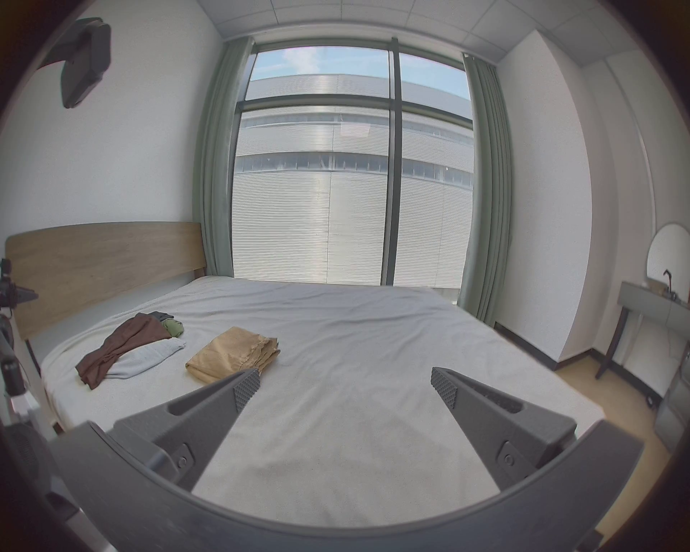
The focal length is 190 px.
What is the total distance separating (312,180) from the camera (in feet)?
4.772

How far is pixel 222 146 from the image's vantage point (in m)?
1.172

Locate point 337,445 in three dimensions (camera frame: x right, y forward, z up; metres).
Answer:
(-0.014, 0.288, -0.332)

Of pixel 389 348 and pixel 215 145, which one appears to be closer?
pixel 389 348

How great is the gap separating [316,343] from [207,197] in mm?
1497

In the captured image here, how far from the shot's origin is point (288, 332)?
71.3 centimetres

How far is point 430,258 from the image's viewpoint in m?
1.505

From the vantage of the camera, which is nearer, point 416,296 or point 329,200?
point 416,296

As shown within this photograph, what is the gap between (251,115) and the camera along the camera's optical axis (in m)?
1.309

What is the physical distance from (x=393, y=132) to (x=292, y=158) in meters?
0.894

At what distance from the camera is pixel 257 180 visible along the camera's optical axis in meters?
1.435

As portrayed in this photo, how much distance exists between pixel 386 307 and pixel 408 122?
5.165 feet

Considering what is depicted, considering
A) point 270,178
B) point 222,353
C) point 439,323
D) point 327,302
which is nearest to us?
point 222,353

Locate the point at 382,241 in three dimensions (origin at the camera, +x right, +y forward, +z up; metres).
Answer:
(0.335, 1.594, 0.301)

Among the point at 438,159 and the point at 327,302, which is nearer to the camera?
the point at 327,302

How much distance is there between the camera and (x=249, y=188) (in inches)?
56.92

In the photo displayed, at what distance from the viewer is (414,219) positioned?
1.441 metres

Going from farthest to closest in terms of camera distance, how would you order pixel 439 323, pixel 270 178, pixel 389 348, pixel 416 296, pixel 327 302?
pixel 270 178 > pixel 416 296 > pixel 327 302 > pixel 439 323 > pixel 389 348

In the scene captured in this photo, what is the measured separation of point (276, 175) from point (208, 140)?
69.9cm

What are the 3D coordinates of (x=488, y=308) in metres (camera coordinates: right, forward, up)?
(1.324, 1.432, -0.296)

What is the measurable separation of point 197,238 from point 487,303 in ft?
8.613

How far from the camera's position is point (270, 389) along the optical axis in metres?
0.425

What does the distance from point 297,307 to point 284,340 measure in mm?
323
